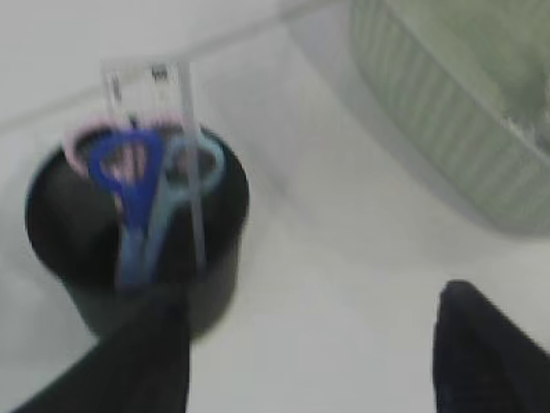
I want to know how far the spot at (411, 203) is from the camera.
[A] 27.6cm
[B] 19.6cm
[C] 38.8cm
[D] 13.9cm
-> [C]
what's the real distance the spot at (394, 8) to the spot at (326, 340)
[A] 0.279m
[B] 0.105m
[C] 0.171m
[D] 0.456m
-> [C]
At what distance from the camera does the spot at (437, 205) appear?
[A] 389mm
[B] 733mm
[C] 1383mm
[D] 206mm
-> [A]
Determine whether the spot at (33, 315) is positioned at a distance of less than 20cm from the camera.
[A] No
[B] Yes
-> [A]
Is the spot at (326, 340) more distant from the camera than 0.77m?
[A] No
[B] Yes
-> [A]
